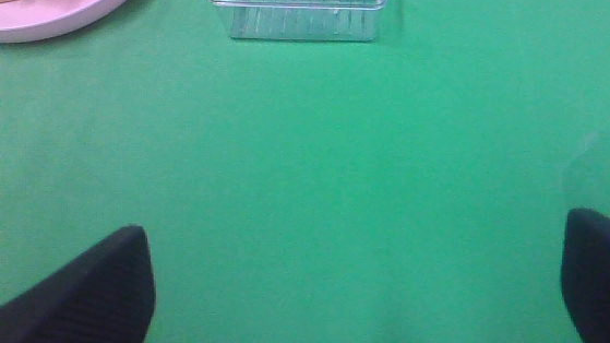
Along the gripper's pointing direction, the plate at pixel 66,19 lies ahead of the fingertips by 31.4 centimeters.
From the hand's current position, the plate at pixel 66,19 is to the left.
